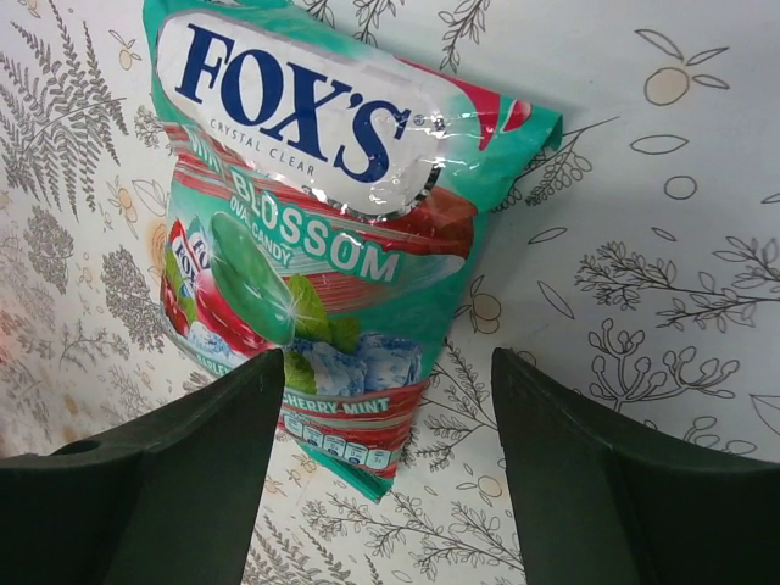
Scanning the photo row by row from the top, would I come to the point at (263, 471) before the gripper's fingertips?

No

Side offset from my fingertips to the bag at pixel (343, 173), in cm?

Left 1.1 cm

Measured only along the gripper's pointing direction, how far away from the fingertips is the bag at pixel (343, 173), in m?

0.020 m

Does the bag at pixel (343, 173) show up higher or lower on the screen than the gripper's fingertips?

Higher

